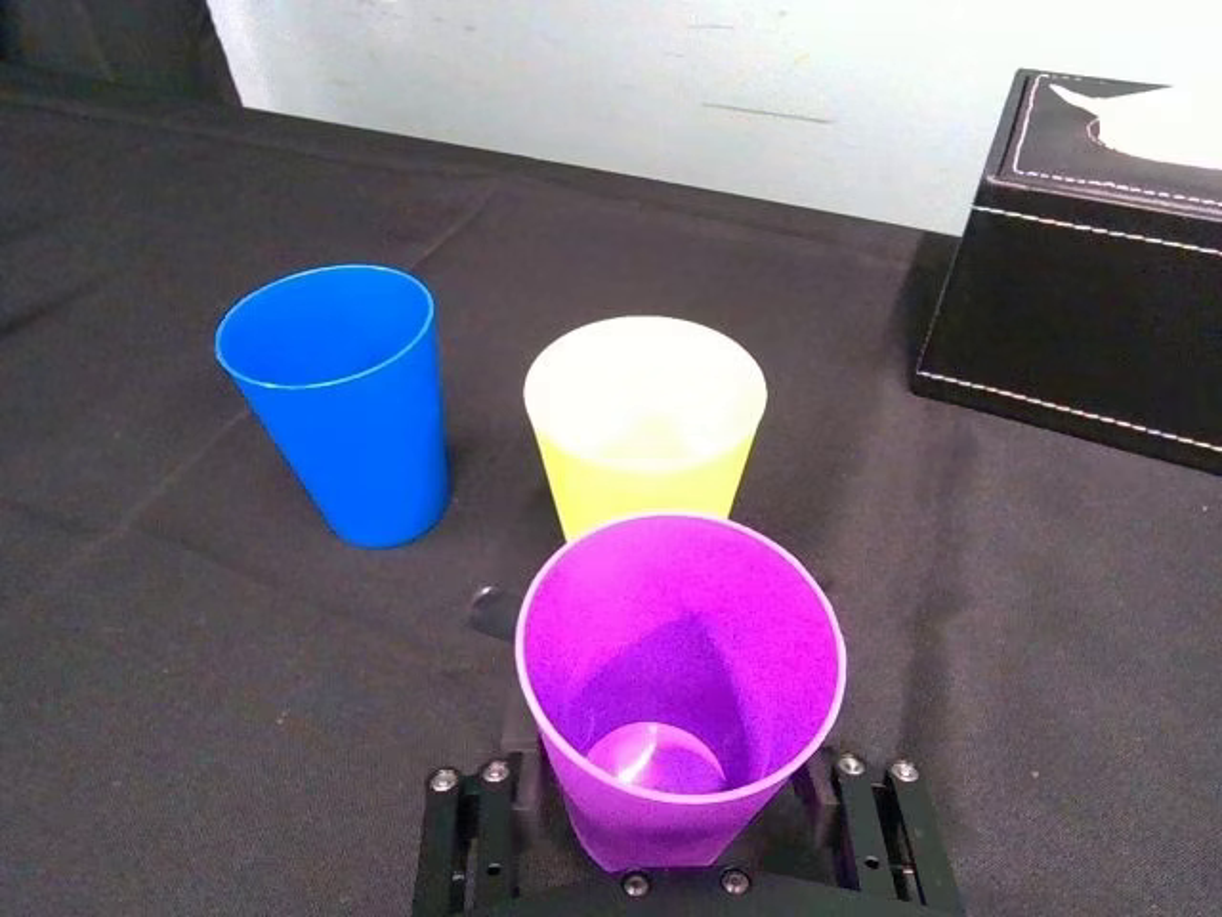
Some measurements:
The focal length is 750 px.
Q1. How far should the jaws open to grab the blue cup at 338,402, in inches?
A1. The physical width of the blue cup at 338,402 comes out to 2.1 inches.

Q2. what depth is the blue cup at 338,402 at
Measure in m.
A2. The camera is separated from the blue cup at 338,402 by 0.211 metres.

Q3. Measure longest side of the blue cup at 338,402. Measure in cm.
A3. Measured end to end, the blue cup at 338,402 is approximately 9.2 centimetres.

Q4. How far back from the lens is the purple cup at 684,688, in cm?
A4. In camera coordinates, the purple cup at 684,688 has a depth of 19.0 centimetres.

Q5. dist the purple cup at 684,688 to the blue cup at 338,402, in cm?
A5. The purple cup at 684,688 and the blue cup at 338,402 are 12.3 centimetres apart.

